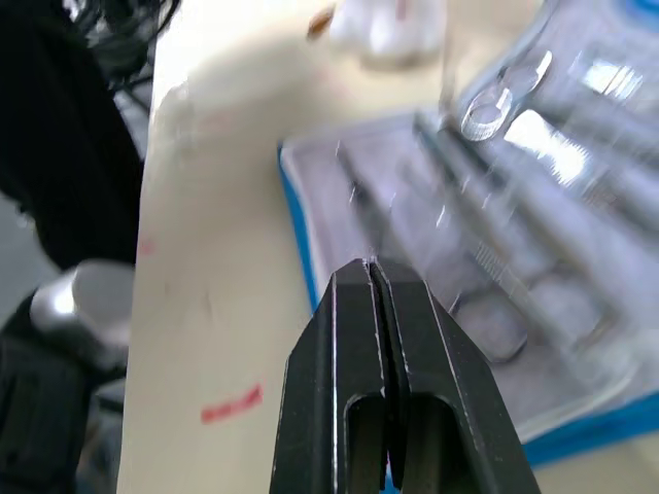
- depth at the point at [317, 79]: 29.2 centimeters
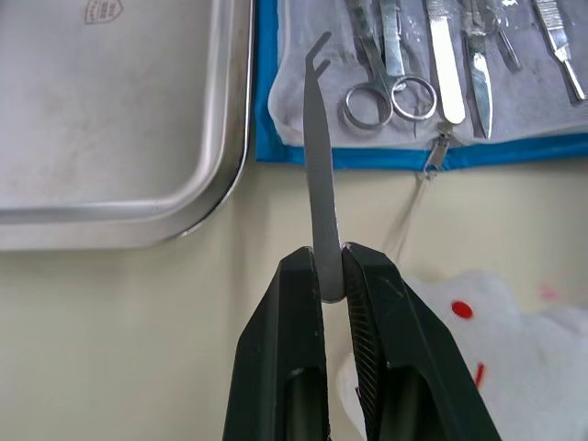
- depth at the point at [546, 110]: 18.0 centimeters
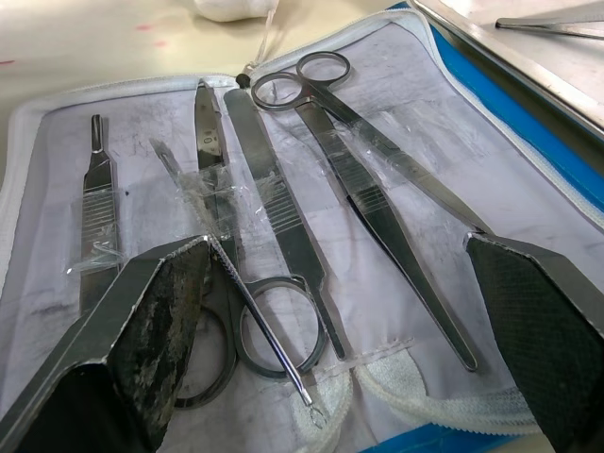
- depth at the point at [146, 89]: 16.9 centimeters
